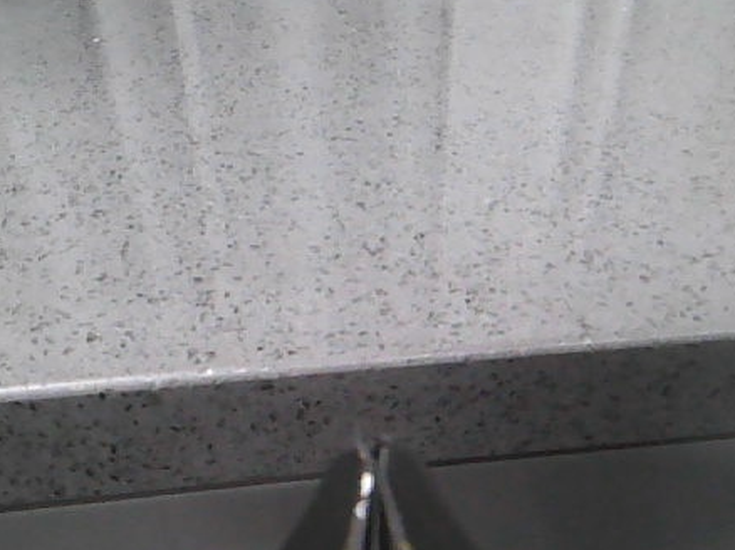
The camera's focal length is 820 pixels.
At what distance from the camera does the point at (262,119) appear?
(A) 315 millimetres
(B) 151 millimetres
(A) 315 millimetres
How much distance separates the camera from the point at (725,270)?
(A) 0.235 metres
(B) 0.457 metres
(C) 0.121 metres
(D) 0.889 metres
(A) 0.235 metres
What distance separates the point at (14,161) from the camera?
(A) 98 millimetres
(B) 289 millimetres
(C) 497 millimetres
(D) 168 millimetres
(B) 289 millimetres
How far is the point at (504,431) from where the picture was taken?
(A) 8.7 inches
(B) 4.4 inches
(A) 8.7 inches
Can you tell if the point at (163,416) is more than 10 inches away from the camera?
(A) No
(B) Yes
(A) No
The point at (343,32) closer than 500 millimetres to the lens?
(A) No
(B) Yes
(B) Yes
